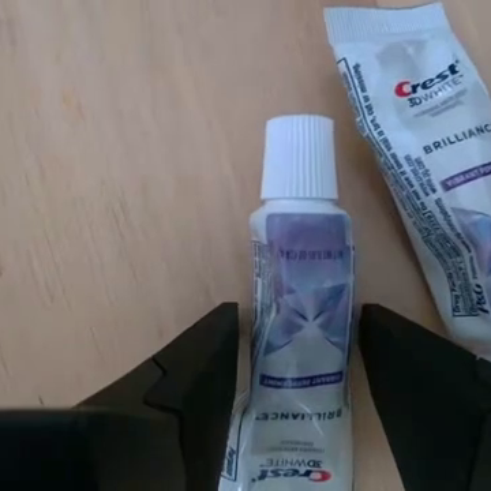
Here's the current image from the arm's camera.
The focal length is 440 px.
1. Measuring horizontal pixel position from the image's left edge, is the small white-capped toothpaste tube at (427, 122) farther from that edge than the white cap at (300, 177)?
Yes
2. If this photo were mirrored side-to-side, on which side of centre would the small white-capped toothpaste tube at (427, 122) be: left or right?
Left
